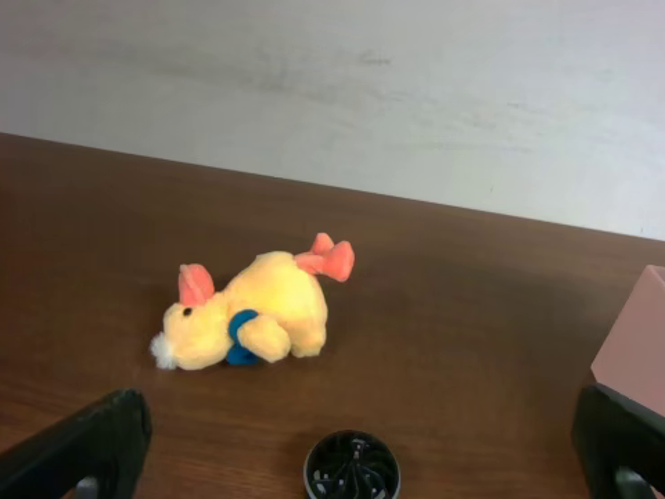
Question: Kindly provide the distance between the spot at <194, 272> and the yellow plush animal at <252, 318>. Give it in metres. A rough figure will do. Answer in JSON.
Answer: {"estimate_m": 0.06}

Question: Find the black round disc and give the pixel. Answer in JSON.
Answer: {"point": [352, 469]}

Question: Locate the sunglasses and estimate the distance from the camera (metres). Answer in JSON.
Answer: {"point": null, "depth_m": null}

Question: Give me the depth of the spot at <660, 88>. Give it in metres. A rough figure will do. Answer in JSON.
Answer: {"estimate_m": 0.50}

